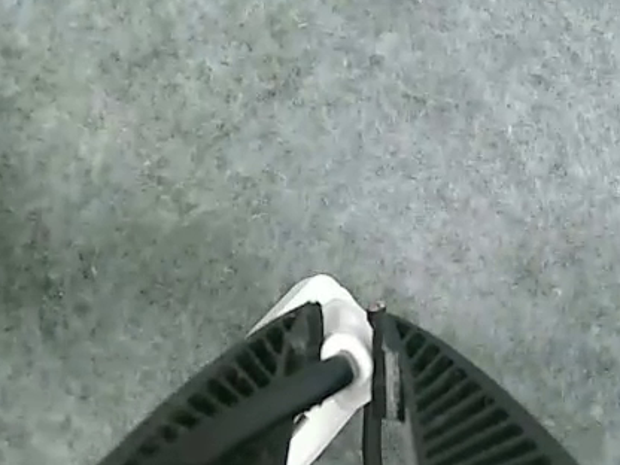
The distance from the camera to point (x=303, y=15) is 7.4 inches.
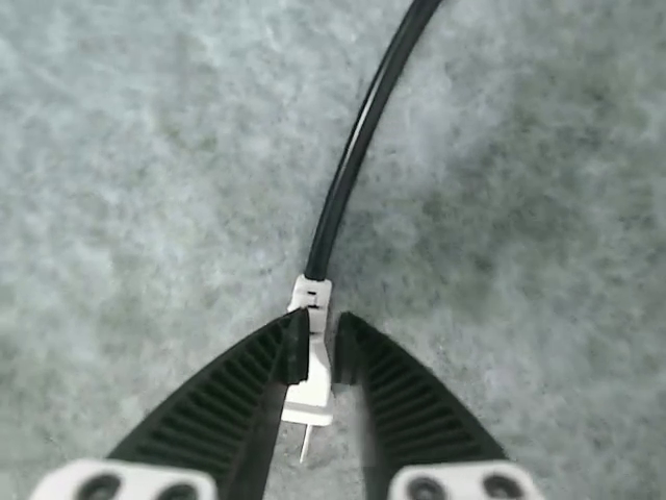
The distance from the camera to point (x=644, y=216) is 4.6 inches.
